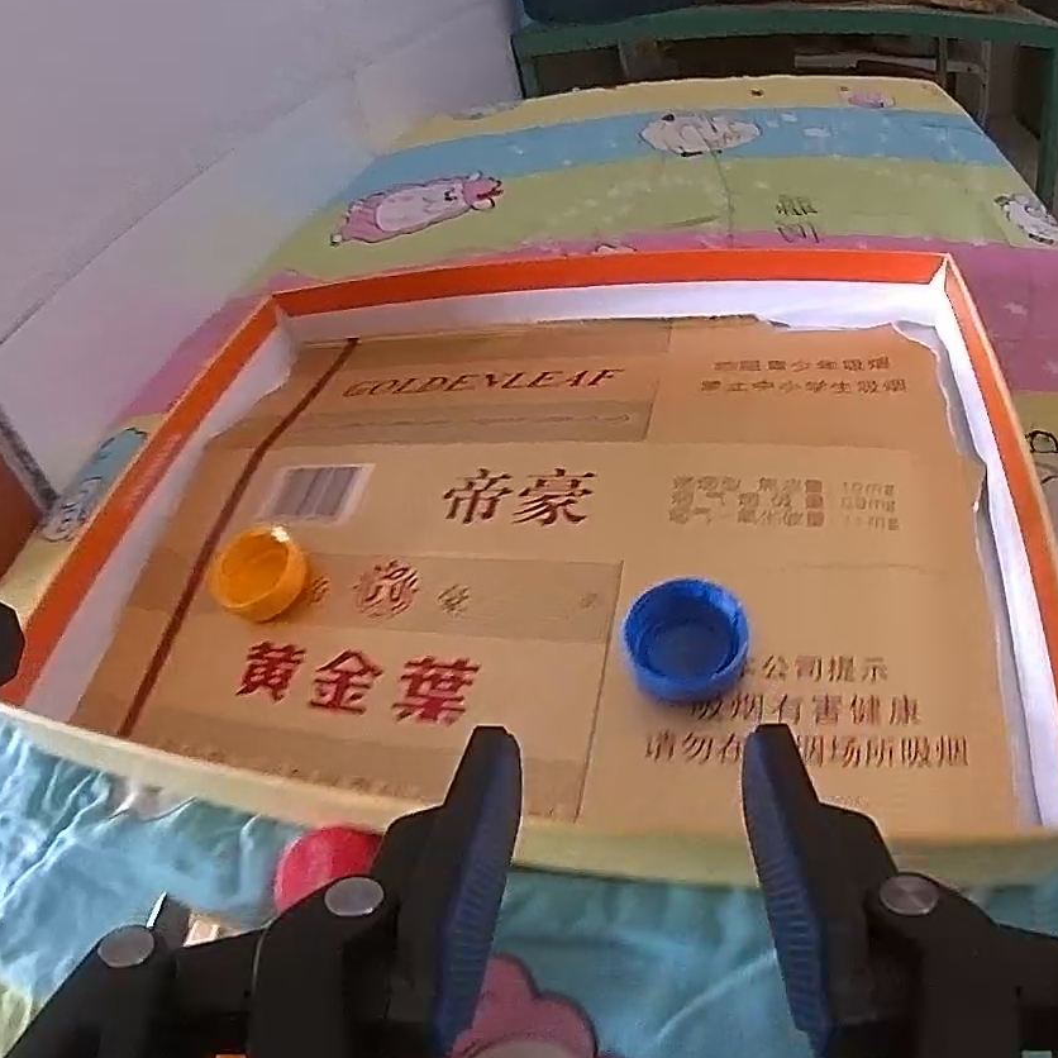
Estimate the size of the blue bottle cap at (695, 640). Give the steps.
Physical size ~ 3.1 cm
Opposite edges: (624, 640), (748, 640)
Apparent size = 748 - 624 = 124 px
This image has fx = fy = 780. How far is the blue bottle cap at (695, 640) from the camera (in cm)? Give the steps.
Depth = focal length * physical size / apparent size = 780 * 3.1 / 124 = 19.5 cm
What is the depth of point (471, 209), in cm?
44.8
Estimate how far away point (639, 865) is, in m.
0.15
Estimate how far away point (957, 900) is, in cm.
7.7
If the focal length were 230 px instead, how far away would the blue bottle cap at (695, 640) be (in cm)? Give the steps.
Depth = focal length * physical size / apparent size = 230 * 3.1 / 124 = 5.8 cm
